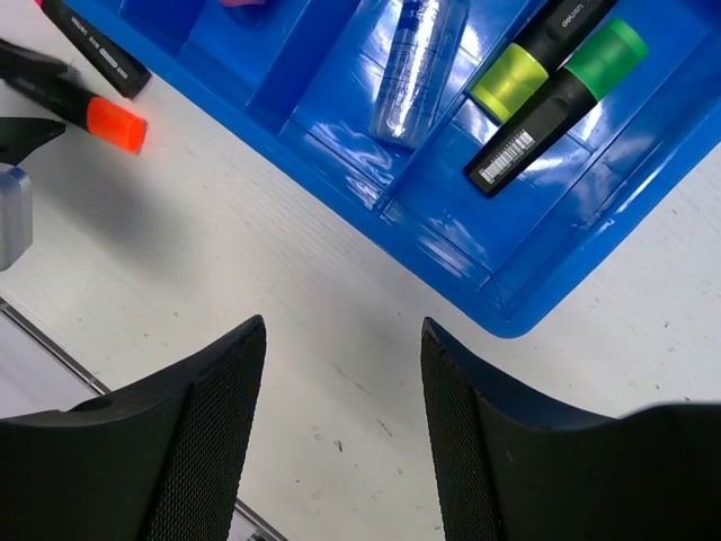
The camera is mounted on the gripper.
Is the separation between pixel x=542, y=306 and the camera under 0.41m?
yes
Please compare pixel x=567, y=342 and pixel x=175, y=76 and say which is nearer to the camera.
pixel x=175, y=76
Say the depth of pixel x=418, y=204. (in metres)
approx. 0.272m
Find out if pixel x=432, y=237 is farther than 0.2m from the camera
yes
Checking: how far is pixel x=377, y=182 from my camera right now, in metres?
approx. 0.271m
Depth estimate for pixel x=441, y=186, please. (in metres)
approx. 0.267m
How far does pixel x=441, y=186 sit from pixel x=432, y=237, in metres?
approx. 0.032m
Distance from pixel x=175, y=76 to pixel x=377, y=182, in metres?
approx. 0.123m
